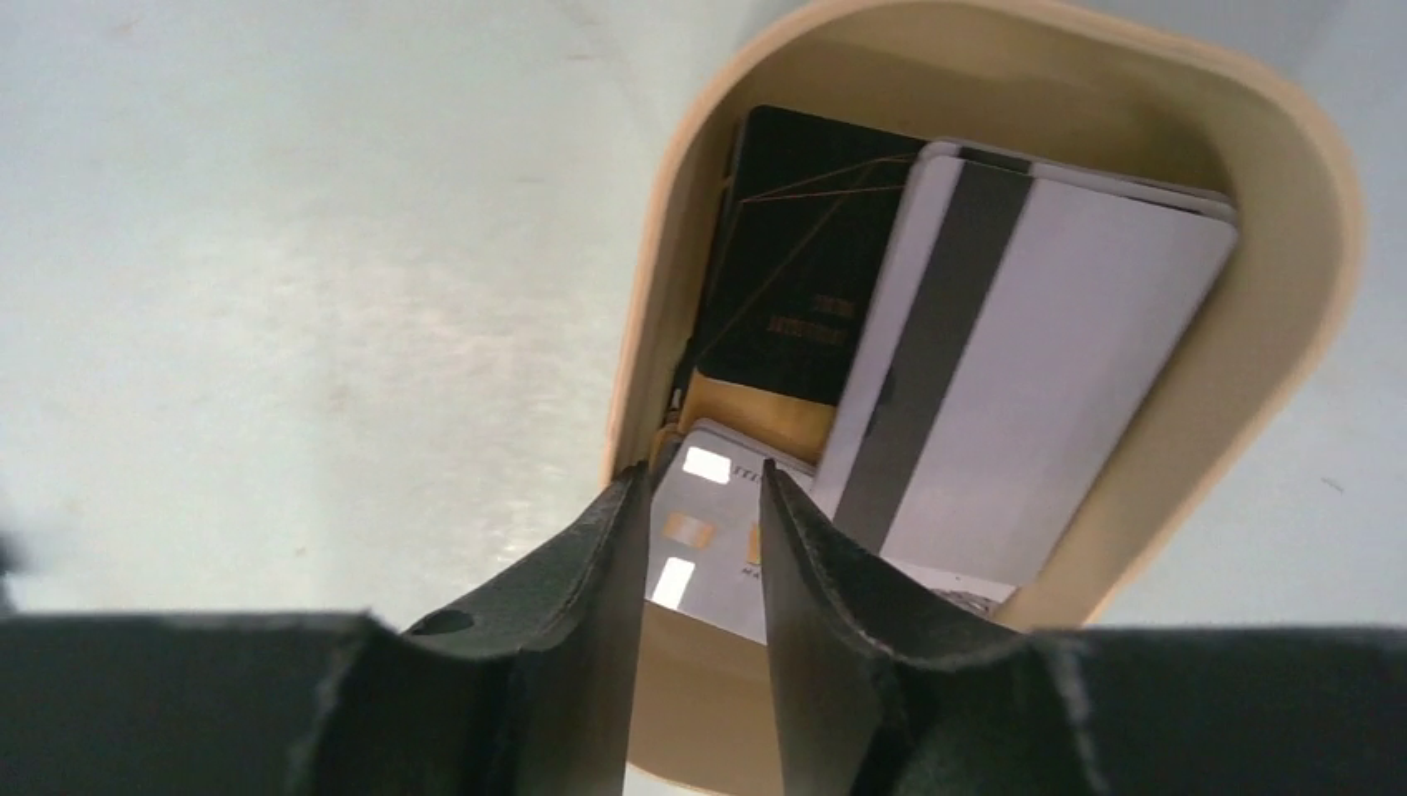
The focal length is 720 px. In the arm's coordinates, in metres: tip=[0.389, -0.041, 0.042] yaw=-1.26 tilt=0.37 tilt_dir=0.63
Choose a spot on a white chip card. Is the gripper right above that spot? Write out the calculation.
White chip card: at (705, 556)
Where the gripper would land: (708, 447)
Gap right in the picture ≈ 0.000 m
Gap up in the picture ≈ -0.029 m
Picture right, in the arm's axes = (cos(yaw), sin(yaw)) = (cos(-1.26), sin(-1.26)) = (0.306, -0.952)
Picture up, in the arm's axes = (-sin(yaw), cos(yaw)) = (0.952, 0.306)
Move = gap right × picture right + gap up × picture up = 0.000 × (0.306, -0.952) + (-0.029) × (0.952, 0.306) = (-0.028, -0.009) m
Goal = tip + move = (0.389, -0.041) + (-0.028, -0.009) = (0.361, -0.050) m
Distance to move = √((-0.028)² + (-0.009)²) = 0.029 m
Lined up (within 0.02 m)? 0.029 ≥ 0.02, so no
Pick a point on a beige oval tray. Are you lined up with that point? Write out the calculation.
Beige oval tray: at (649, 349)
Where the gripper would land: (708, 447)
Gap right in the picture ≈ -0.011 m
Gap up in the picture ≈ 0.028 m
Picture right, in the arm's axes = (cos(yaw), sin(yaw)) = (cos(-1.26), sin(-1.26)) = (0.306, -0.952)
Picture up, in the arm's axes = (-sin(yaw), cos(yaw)) = (0.952, 0.306)
Move = gap right × picture right + gap up × picture up = -0.011 × (0.306, -0.952) + 0.028 × (0.952, 0.306) = (0.023, 0.019) m
Goal = tip + move = (0.389, -0.041) + (0.023, 0.019) = (0.412, -0.022) m
Distance to move = √(0.023² + 0.019²) = 0.030 m
Lined up (within 0.02 m)? 0.030 ≥ 0.02, so no
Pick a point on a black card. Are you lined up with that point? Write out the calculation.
Black card: at (797, 249)
Where the gripper would land: (708, 447)
Gap right in the picture ≈ 0.017 m
Gap up in the picture ≈ 0.044 m
Picture right, in the arm's axes = (cos(yaw), sin(yaw)) = (cos(-1.26), sin(-1.26)) = (0.306, -0.952)
Picture up, in the arm's axes = (-sin(yaw), cos(yaw)) = (0.952, 0.306)
Move = gap right × picture right + gap up × picture up = 0.017 × (0.306, -0.952) + 0.044 × (0.952, 0.306) = (0.047, -0.003) m
Goal = tip + move = (0.389, -0.041) + (0.047, -0.003) = (0.436, -0.044) m
Distance to move = √(0.047² + (-0.003)²) = 0.047 m
Lined up (within 0.02 m)? 0.047 ≥ 0.02, so no
